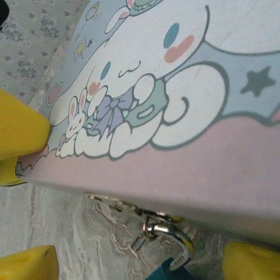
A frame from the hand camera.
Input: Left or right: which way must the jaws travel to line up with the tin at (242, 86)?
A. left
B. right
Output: B
